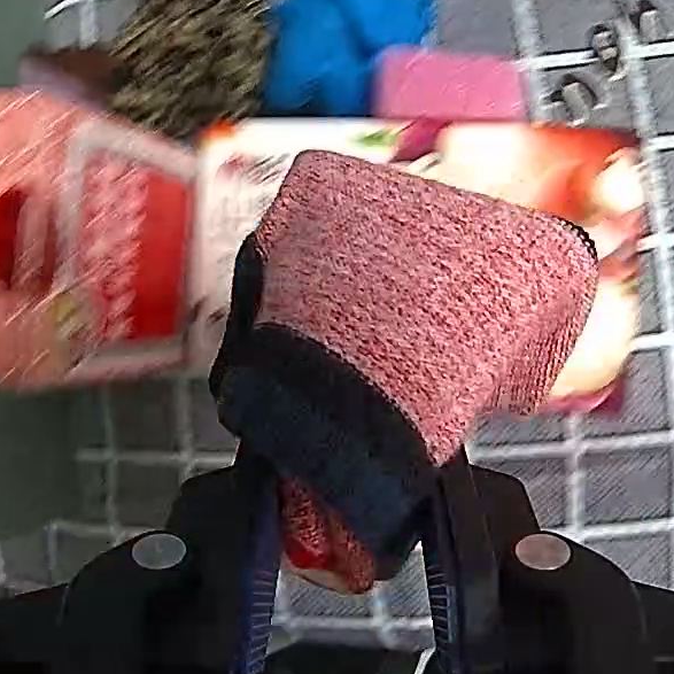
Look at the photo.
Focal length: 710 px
Is the small pink sponge less than 50 millimeters wide?
=> yes
Considering only the image's vertical axis, to reach the small pink sponge, which way does the dark cuff need to move?
=> up
The small pink sponge is fixed in place; which horizontal direction should the dark cuff be shifted to reach it?
=> right
Does moving the dark cuff to where the small pink sponge is mean moving it farther from the camera or closer to the camera?
=> farther
